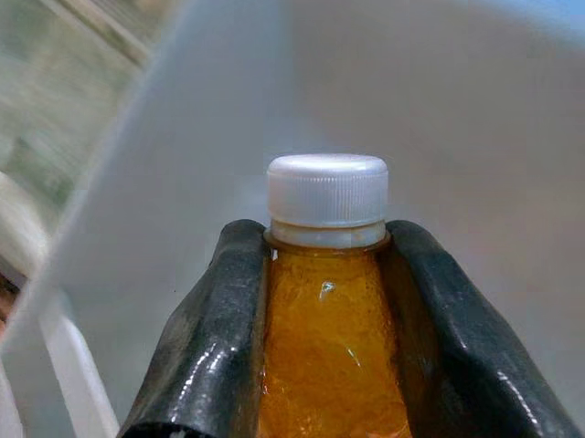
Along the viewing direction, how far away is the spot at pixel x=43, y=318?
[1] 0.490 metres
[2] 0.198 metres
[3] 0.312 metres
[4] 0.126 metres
2

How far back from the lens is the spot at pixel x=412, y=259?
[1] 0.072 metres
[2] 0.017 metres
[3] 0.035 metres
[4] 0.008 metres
1

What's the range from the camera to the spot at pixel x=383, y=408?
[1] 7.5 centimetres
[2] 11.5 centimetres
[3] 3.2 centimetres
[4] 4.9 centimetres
1

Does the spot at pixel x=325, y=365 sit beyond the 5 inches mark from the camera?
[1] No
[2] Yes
1

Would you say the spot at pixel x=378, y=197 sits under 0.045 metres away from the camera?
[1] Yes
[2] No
2

